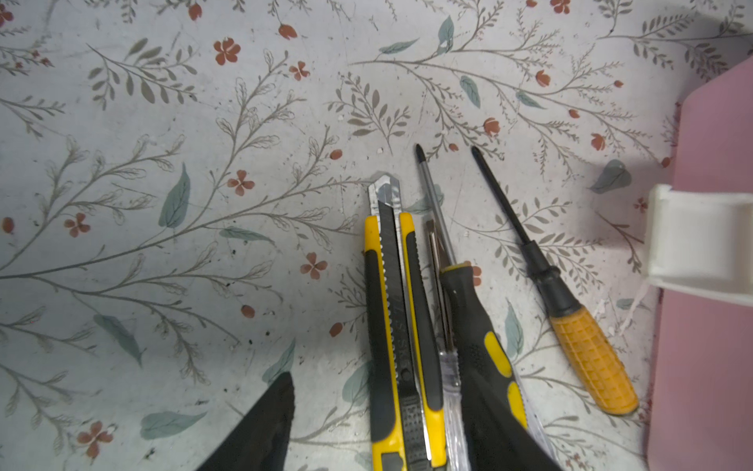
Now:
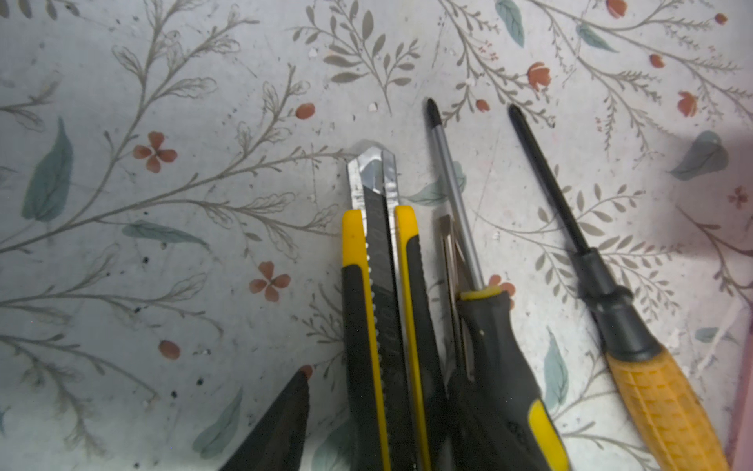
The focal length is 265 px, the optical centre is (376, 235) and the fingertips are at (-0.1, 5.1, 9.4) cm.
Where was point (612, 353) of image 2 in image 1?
[551, 314]
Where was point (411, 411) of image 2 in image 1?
[411, 349]
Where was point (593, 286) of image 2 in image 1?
[534, 266]
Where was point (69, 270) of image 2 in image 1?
[186, 259]
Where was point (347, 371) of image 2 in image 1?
[367, 326]
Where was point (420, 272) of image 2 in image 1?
[416, 255]
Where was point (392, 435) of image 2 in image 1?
[398, 365]
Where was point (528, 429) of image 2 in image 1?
[483, 347]
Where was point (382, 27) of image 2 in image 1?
[385, 99]
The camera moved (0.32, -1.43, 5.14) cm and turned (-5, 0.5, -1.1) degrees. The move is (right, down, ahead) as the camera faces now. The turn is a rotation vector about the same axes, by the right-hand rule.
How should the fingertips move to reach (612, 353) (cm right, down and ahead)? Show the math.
Match in image 1: (551, 314)
Lens distortion: small
Corrected for the turn = (551, 314) rotated by (5, -0.5, 1.1) degrees = (543, 292)
Parallax in x = 543 - 612 = -69 px
Pixels from centre = 543 - 376 = 167 px
Depth = (focal length × move right - pixels from centre × move ahead) / parallax = (265 × 0.32 - 167 × 5.14) / (-69) = (84.8 - 858.38) / (-69) = -773.58 / (-69) = 11.2 cm
Right of the camera ≈ 10.0 cm
Down from the camera ≈ 4.7 cm
Offset = (right, down, depth) - fingertips = (10.0, 4.7, 11.2) - (-0.1, 5.1, 9.4) = (10.1, -0.4, 1.8) cm
Between the fingers? no
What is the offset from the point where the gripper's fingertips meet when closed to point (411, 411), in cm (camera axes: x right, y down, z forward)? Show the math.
Match in image 1: (411, 349)
Lens distortion: small
Corrected for the turn = (411, 349) rotated by (5, -0.5, 1.1) degrees = (406, 323)
Parallax in y = 323 - 411 = -88 px
Pixels from centre = 323 - 235 = 88 px
Depth = (focal length × move down - pixels from centre × move ahead) / parallax = (265 × (-1.43) - 88 × 5.14) / (-88) = (-378.95 - 452.32) / (-88) = -831.27 / (-88) = 9.4 cm
Right of the camera ≈ 1.2 cm
Down from the camera ≈ 5.9 cm
Offset = (right, down, depth) - fingertips = (1.2, 5.9, 9.4) - (-0.1, 5.1, 9.4) = (1.3, 0.8, 0.0) cm
Between the fingers? yes
